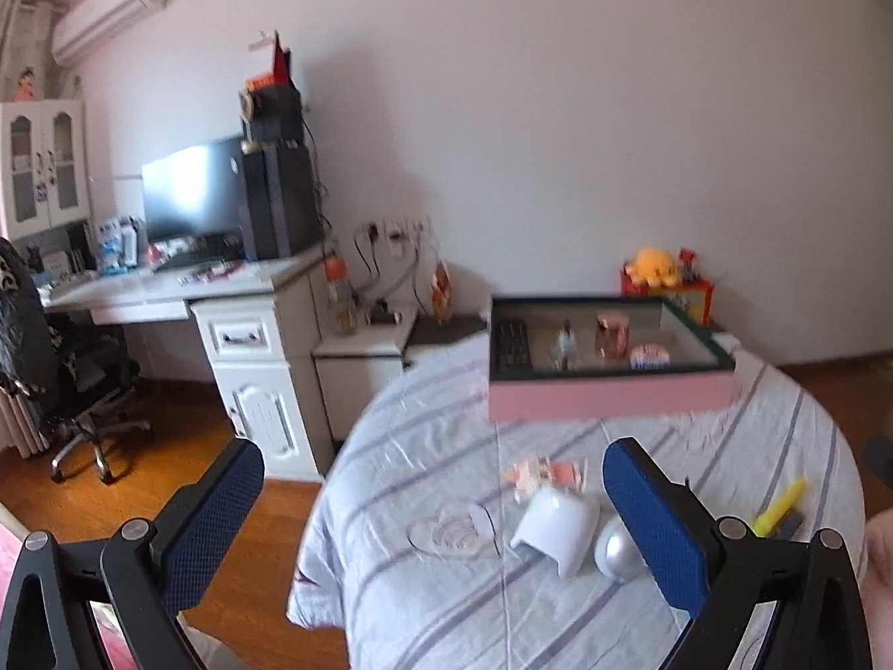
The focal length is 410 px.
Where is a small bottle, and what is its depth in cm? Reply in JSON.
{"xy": [341, 300], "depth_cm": 133.6}
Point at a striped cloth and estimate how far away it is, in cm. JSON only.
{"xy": [474, 649], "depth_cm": 18.7}
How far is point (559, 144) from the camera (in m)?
1.339
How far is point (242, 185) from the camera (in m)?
1.150
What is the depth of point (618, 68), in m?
1.203
